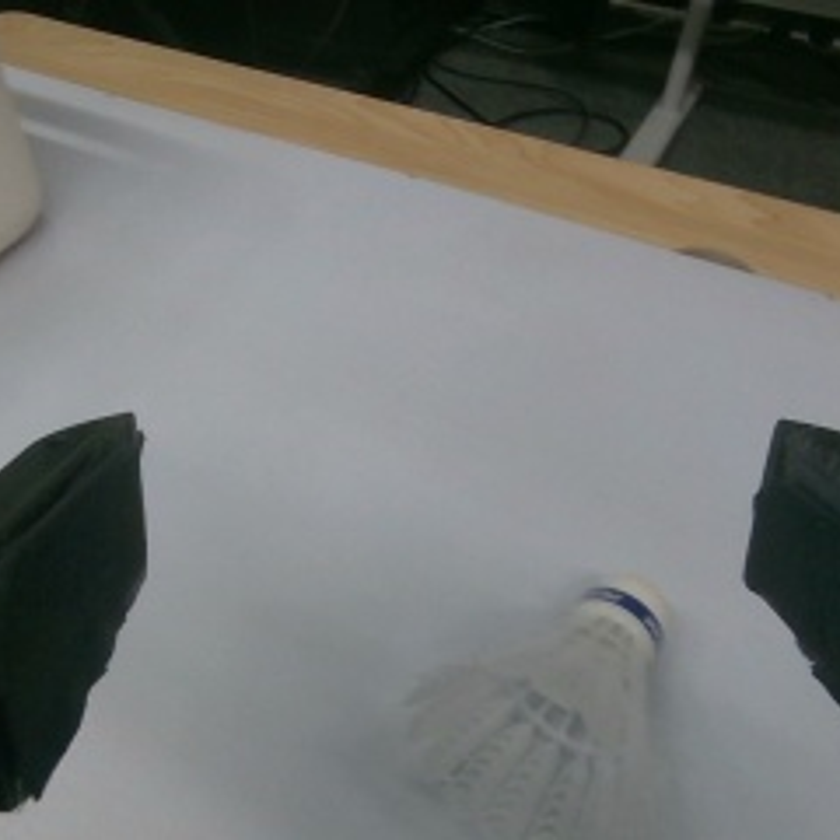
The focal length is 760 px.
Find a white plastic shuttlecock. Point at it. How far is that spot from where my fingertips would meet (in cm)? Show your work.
Where the fingertips would meet: pixel (430, 463), depth ~ 11.2 cm
White plastic shuttlecock: pixel (526, 740), depth ~ 21.2 cm
Ahead = object depth - fingertip depth = 21.2 - 11.2 = 10.0 cm
Right of the fingertips ~ 3.5 cm
Down from the fingertips ~ 8.3 cm
Straight-line distance = sqrt(ahead**2 + right**2 + down**2) = sqrt(10.0**2 + 3.5**2 + 8.3**2) = 13.5 cm
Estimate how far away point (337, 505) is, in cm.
26.4
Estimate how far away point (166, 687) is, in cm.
22.5
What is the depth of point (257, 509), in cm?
26.3
